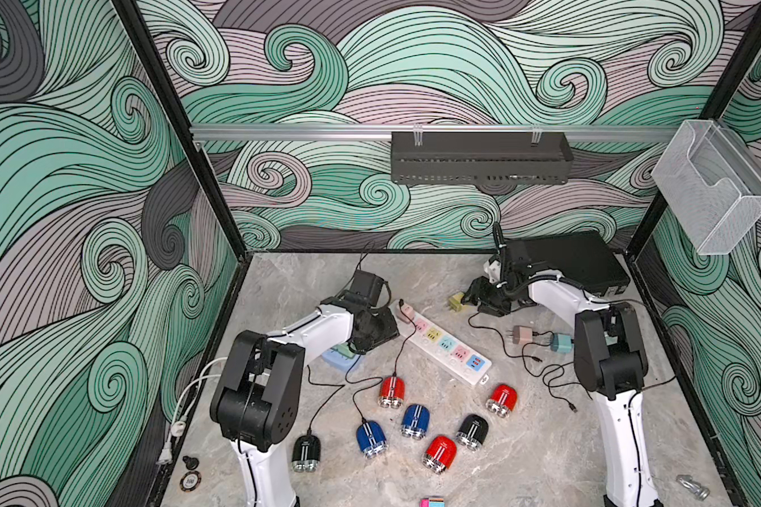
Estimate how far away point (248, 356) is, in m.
0.526
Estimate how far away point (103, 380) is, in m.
0.743
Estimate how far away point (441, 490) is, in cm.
81.3
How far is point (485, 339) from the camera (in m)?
1.042
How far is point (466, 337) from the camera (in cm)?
104.2
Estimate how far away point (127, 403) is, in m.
0.802
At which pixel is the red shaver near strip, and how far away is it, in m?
(392, 389), 0.919 m
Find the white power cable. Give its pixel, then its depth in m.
(177, 429), 0.918 m
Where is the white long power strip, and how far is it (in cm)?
(439, 348), 98.9 cm
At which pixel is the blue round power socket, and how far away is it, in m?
(335, 359), 0.972 m
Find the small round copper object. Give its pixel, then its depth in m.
(190, 481), 0.821 m
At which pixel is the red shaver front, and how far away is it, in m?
(442, 452), 0.829 m
